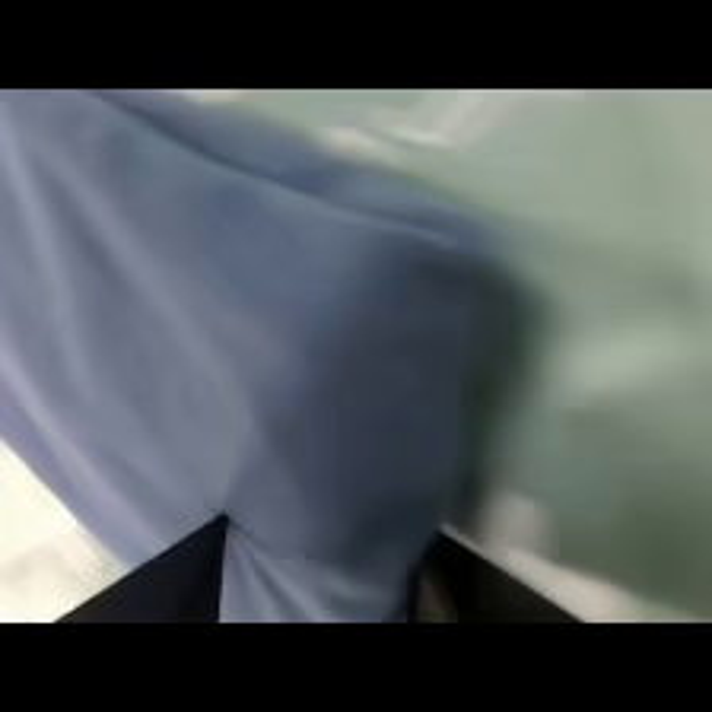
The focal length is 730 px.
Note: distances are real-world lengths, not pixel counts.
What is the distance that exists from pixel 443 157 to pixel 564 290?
0.098 ft

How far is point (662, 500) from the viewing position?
0.121m

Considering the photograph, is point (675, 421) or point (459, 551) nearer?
point (675, 421)

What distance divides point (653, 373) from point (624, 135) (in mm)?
36

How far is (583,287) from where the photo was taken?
0.114 m

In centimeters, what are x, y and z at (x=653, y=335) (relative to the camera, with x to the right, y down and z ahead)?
(5.1, -0.9, 10.9)

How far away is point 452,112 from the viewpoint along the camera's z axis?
4.57 inches

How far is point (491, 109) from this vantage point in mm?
111

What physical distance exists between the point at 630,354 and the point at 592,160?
0.030 m

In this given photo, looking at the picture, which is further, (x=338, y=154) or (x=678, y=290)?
(x=338, y=154)

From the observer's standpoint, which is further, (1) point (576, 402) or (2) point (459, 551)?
(2) point (459, 551)

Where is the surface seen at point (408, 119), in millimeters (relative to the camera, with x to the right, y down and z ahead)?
(17, -47, 123)

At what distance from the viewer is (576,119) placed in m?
0.102

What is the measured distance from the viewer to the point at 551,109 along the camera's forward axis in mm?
104

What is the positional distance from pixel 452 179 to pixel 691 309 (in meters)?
0.043

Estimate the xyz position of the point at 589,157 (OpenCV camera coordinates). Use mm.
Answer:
(40, -34, 103)

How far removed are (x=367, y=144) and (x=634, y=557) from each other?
0.089 metres

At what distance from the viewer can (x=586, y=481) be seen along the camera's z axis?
13.2 cm

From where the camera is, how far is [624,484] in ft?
0.412

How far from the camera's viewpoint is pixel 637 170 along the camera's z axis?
0.099 m
